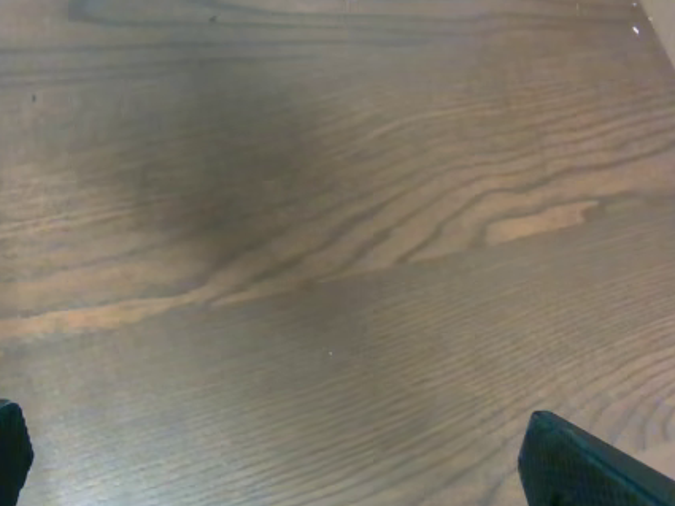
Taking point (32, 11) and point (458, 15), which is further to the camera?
point (458, 15)

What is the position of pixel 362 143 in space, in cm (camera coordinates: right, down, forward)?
(1.9, -8.9, 42.6)

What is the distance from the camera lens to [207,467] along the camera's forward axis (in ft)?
1.047

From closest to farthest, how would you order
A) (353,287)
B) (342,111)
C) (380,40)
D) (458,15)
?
(353,287) < (342,111) < (380,40) < (458,15)

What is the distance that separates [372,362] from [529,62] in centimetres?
32.5

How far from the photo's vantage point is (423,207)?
425 millimetres

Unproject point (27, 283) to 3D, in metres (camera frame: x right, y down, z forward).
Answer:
(-0.206, 0.020, 0.317)

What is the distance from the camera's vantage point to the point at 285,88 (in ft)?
1.379

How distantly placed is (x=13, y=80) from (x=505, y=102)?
40.8 centimetres

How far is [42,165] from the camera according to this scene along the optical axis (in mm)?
342

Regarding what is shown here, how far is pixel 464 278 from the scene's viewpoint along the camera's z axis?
417 millimetres

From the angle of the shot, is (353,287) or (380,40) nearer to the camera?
(353,287)

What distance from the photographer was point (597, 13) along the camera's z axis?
55.3cm

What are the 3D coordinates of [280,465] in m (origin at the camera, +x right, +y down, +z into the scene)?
(-0.038, 0.140, 0.334)

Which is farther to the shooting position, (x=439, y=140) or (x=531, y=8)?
(x=531, y=8)

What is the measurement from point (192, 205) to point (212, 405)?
14.2cm

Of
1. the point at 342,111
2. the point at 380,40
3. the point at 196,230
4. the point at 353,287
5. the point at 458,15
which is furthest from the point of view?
the point at 458,15

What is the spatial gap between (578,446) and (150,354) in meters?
0.296

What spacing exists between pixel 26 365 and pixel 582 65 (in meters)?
0.541

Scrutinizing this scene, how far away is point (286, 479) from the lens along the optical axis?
332 millimetres

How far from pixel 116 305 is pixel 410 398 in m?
0.215

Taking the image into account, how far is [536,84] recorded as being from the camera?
0.500 meters

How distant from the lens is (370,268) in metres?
0.395
